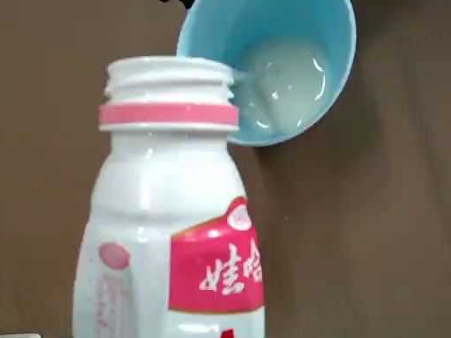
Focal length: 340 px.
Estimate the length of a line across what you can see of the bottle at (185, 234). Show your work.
Physical size ≈ 4.8 cm
Edges: (84, 234), (255, 234)
Size in the image = 255 - 84 = 171 px
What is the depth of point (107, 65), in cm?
26.2
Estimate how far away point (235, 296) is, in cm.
8.8
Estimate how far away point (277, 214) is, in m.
0.231
